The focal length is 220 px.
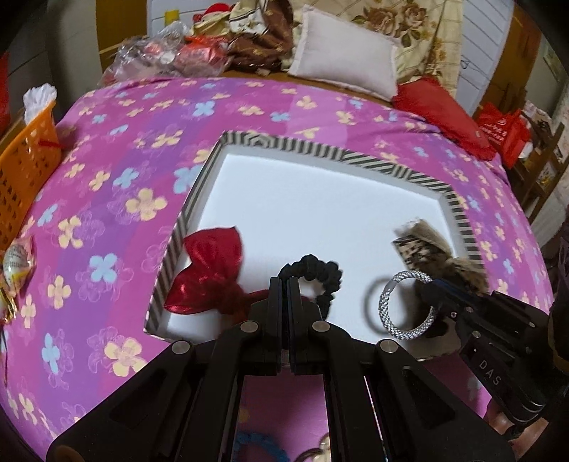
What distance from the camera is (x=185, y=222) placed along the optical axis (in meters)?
0.171

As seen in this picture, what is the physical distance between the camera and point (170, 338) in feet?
0.462

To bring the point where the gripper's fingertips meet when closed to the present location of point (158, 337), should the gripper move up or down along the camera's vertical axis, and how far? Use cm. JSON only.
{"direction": "down", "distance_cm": 3.4}

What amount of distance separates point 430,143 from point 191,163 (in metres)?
0.517

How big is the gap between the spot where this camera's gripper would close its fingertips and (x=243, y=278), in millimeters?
58

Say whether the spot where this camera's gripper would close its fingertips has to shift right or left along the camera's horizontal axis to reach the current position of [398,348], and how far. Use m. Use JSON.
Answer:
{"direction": "right", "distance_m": 0.043}

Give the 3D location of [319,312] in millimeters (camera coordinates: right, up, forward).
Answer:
(17, -35, 91)

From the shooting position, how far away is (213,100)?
0.355 m

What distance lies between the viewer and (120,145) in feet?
0.863

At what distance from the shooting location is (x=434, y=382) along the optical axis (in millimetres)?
44

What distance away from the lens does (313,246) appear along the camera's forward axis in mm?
205

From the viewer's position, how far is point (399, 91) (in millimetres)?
603

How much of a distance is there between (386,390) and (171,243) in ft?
0.519

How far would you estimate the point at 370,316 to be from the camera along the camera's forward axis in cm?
17.3

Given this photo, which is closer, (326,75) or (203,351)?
(203,351)

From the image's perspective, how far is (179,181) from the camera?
23.0cm

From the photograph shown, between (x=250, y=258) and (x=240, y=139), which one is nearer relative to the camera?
(x=250, y=258)

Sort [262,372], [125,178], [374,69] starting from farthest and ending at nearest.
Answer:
[374,69], [125,178], [262,372]

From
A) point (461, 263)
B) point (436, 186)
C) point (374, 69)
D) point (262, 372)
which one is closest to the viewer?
point (262, 372)

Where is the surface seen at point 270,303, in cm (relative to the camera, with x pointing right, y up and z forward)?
(-0.5, -3.2, 9.5)

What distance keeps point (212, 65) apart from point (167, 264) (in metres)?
0.655

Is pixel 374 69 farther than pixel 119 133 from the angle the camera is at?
Yes

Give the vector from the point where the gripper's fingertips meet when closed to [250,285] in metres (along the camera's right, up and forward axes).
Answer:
(-0.025, -0.009, 0.047)

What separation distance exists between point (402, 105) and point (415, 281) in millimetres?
667

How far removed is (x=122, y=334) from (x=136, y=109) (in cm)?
43.6

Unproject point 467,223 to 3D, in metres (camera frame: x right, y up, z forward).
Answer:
(0.249, 0.013, 0.214)

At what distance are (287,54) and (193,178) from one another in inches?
25.82
